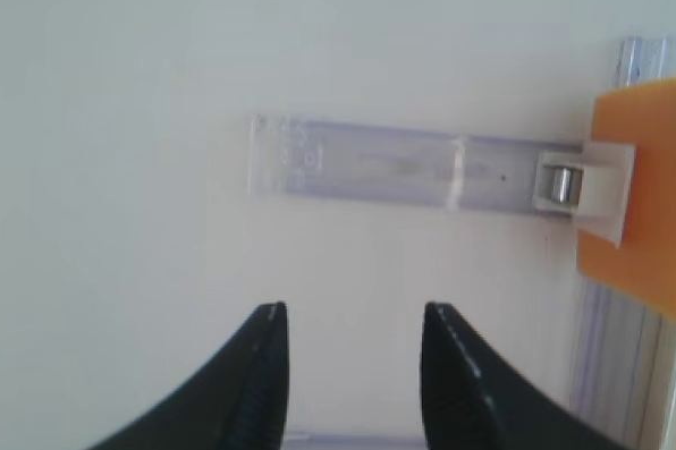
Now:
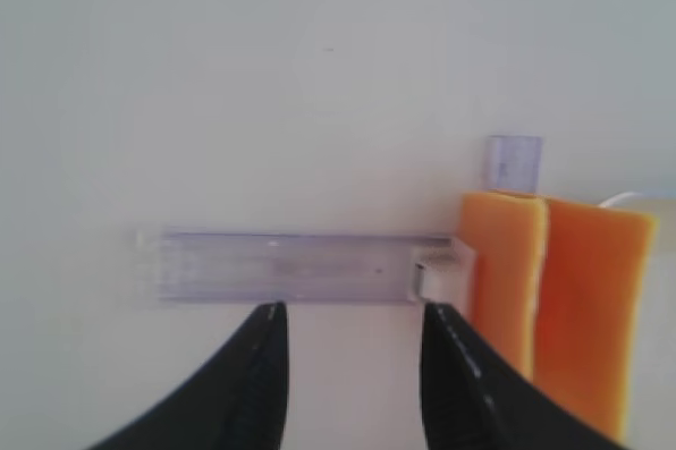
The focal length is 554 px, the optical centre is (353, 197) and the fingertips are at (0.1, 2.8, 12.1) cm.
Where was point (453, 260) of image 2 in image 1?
[592, 162]
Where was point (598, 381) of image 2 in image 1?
out of view
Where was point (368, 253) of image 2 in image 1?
[492, 157]
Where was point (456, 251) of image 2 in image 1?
[596, 154]
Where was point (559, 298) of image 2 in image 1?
out of view
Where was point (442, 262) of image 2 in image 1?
[585, 163]
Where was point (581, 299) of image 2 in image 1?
out of view
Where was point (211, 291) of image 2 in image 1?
[334, 187]
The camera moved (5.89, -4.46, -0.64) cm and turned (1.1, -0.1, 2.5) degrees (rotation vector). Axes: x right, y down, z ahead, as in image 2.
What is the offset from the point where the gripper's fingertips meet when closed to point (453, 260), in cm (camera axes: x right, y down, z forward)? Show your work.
Match in image 1: (592, 162)
Lens distortion: small
With the camera's turn undone = (592, 162) rotated by (-1.1, 0.1, -2.5) degrees = (591, 162)
Parallax in x = 591 − 453 = 138 px
Pixels from centre = 591 − 353 = 238 px
Depth = (focal length × move right − pixels from centre × move ahead) / parallax = (554 × 5.89 − 238 × (-0.64)) / 138 = (3263.06 − (-152.32)) / 138 = 3415.38 / 138 = 24.7 cm
Right of the camera = (x − centre x) × depth / focal length = (453 − 353) × 24.7 / 554 = 4.5 cm
Down from the camera = (y − centre y) × depth / focal length = (260 − 197) × 24.7 / 554 = 2.8 cm
Offset = (right, down, depth) − fingertips = (4.5, 2.8, 24.7) − (0.1, 2.8, 12.1) = (4.4, 0.0, 12.6) cm
If I closed now, would that point be between the fingertips? no
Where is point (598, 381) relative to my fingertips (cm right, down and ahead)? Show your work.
Match in image 1: out of view, so can't triangulate
Estimated depth ≈ 19.1 cm
Right of the camera = (x − centre x) × depth / focal length = (598 − 353) × 19.1 / 554 = 8.4 cm
Down from the camera = (y − centre y) × depth / focal length = (381 − 197) × 19.1 / 554 = 6.3 cm
Offset = (right, down, depth) − fingertips = (8.4, 6.3, 19.1) − (0.1, 2.8, 12.1) = (8.3, 3.5, 7.0) cm
If I closed now, would that point be between the fingertips? no
